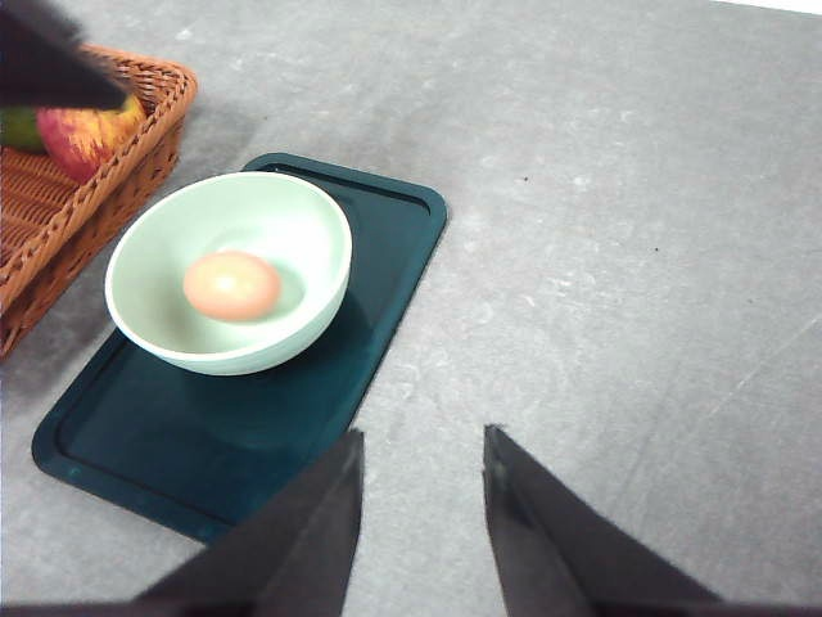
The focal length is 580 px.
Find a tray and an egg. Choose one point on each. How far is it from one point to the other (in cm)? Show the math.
Tray: pixel (384, 278), depth ~ 38.5 cm
Egg: pixel (231, 286), depth ~ 33.3 cm
Gap in the image plane ~ 8.4 cm
Depth gap = 38.5 - 33.3 = 5.2 cm
Distance = sqrt(gap in the image plane**2 + depth gap**2) = sqrt(8.4**2 + 5.2**2) = 9.9 cm
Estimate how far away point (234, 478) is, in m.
0.311
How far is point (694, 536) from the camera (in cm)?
28.8
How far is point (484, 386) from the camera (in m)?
0.340
